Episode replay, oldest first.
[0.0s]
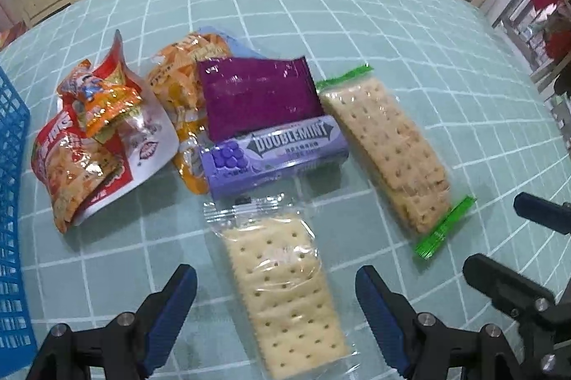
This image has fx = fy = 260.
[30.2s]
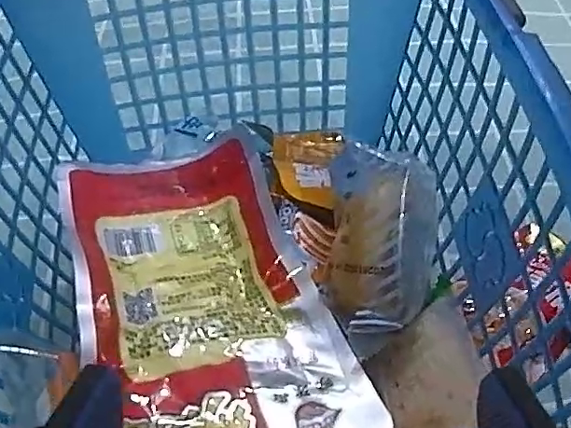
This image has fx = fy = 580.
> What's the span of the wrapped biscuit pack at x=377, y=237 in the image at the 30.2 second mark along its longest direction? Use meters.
around 0.067 m
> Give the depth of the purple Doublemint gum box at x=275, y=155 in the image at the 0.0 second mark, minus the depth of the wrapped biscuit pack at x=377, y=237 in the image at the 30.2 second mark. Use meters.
-0.048 m
